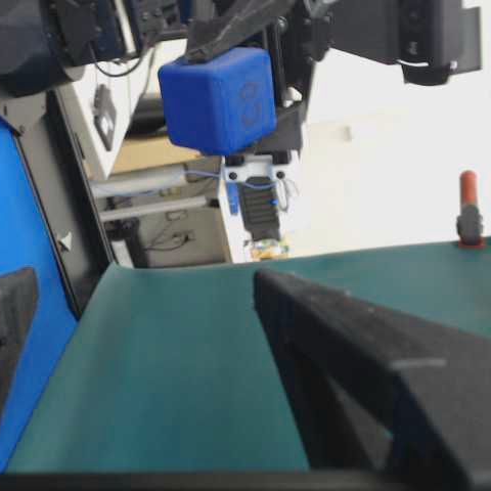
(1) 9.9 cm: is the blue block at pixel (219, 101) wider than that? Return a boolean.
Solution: False
